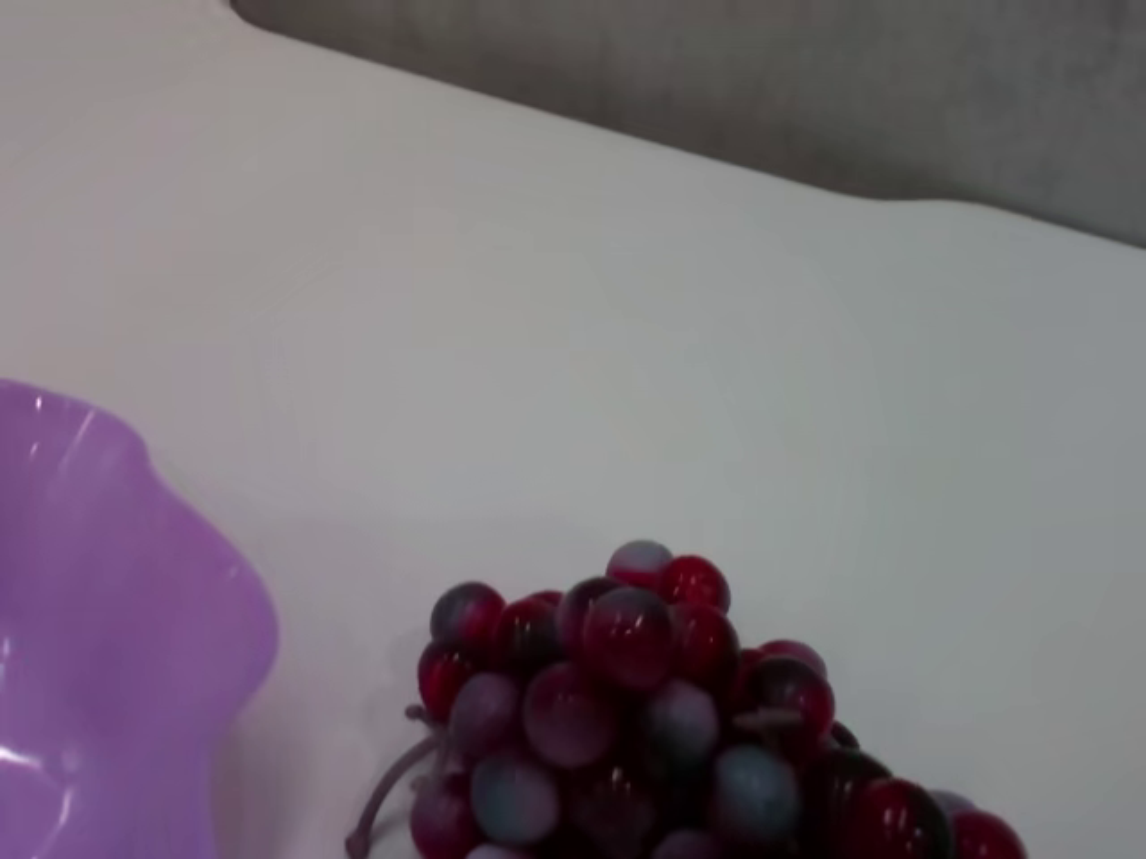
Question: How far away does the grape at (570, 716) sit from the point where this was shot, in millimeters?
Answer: 205 mm

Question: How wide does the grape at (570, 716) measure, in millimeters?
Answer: 20 mm

